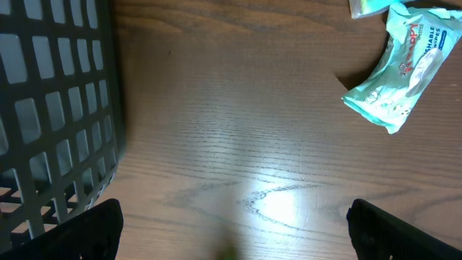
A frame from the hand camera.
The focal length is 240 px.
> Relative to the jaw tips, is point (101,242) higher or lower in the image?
Point (101,242) is lower in the image.
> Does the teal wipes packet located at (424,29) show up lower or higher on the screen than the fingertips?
In the image, the teal wipes packet located at (424,29) appears higher than the fingertips.
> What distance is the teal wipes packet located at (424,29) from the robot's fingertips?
About 226 millimeters from the teal wipes packet located at (424,29).
